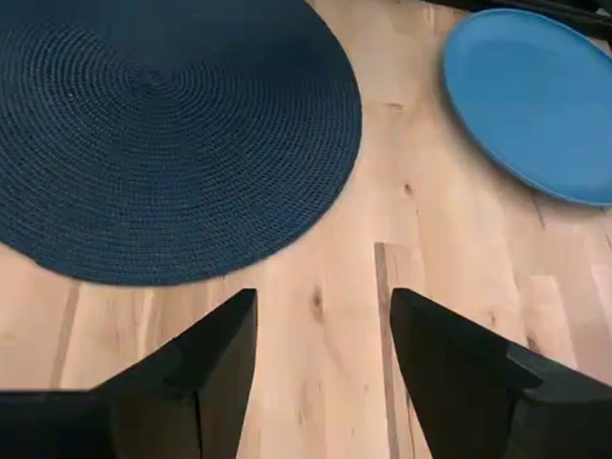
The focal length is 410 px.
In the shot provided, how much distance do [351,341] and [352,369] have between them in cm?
2.0

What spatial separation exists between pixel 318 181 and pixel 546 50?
1.246ft

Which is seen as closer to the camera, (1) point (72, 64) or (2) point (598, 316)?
(1) point (72, 64)

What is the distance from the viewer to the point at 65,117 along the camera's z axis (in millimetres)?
323

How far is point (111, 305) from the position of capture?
0.278 metres

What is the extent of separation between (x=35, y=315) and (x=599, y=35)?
28.46 inches

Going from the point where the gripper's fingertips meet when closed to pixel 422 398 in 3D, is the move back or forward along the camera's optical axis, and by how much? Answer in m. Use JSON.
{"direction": "back", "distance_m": 0.021}

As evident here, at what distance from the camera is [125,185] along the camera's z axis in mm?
314

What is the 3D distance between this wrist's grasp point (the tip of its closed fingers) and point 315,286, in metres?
0.216

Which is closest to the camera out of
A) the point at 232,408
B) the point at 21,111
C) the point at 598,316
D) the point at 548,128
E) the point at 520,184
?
the point at 232,408

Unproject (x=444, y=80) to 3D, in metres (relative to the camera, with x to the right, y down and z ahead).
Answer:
(0.144, -0.156, 0.440)

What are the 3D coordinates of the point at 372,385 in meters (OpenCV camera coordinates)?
(0.049, 0.114, 0.303)

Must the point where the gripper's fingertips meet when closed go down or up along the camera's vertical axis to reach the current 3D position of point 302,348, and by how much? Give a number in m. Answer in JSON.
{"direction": "down", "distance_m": 0.068}

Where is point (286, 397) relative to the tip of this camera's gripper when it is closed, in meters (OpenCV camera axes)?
(-0.019, 0.097, 0.175)

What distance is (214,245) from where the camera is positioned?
31.3 centimetres

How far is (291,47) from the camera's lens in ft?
1.378

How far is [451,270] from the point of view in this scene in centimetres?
36.3

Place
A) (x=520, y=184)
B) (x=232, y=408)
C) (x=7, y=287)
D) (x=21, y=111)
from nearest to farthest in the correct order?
1. (x=232, y=408)
2. (x=7, y=287)
3. (x=21, y=111)
4. (x=520, y=184)

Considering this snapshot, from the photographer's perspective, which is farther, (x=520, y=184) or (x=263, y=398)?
(x=520, y=184)

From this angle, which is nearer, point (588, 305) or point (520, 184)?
point (588, 305)

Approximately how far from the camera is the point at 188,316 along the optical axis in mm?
288

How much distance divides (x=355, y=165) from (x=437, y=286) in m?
0.129

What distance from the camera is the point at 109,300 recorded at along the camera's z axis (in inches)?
10.98

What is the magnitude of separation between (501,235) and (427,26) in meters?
0.269

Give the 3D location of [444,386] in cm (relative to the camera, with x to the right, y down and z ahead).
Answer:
(2.6, 3.0, 7.9)

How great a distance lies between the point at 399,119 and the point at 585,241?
218 millimetres

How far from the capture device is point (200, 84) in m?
0.372
